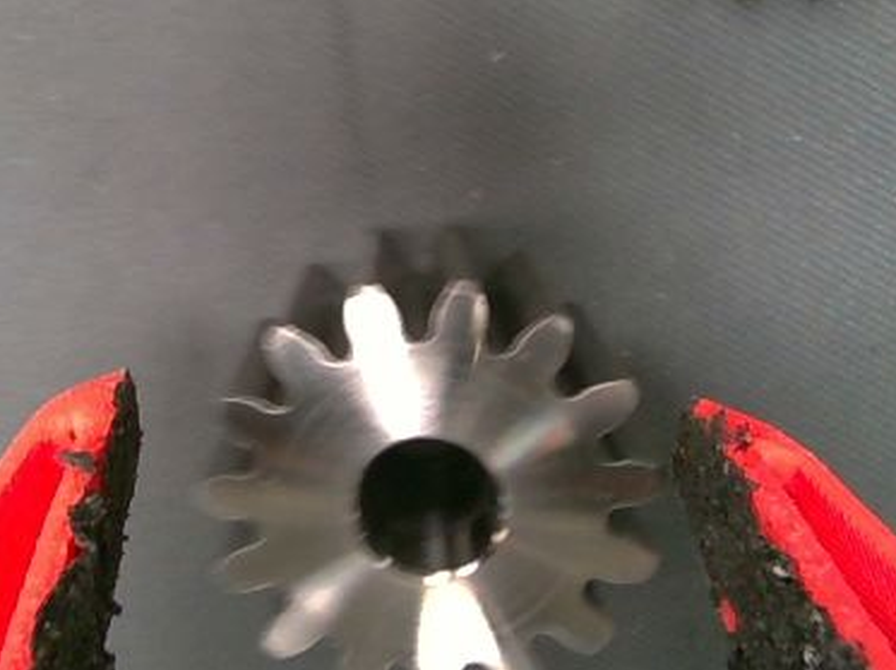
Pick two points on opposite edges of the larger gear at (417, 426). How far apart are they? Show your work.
Physical size ≈ 4.4 cm
Endpoints: (385, 290), (475, 664)
Size in the image = √((475 − 385)² + (664 − 290)²) = 385 px
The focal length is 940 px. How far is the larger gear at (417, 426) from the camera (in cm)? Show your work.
Depth = focal length × physical size / size in the image = 940 × 4.4 / 385 = 10.7 cm
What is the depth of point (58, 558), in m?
0.069
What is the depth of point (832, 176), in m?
0.126
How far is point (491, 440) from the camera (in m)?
0.102
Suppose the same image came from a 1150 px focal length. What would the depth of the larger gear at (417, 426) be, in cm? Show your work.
Depth = focal length × physical size / size in the image = 1150 × 4.4 / 385 = 13.1 cm
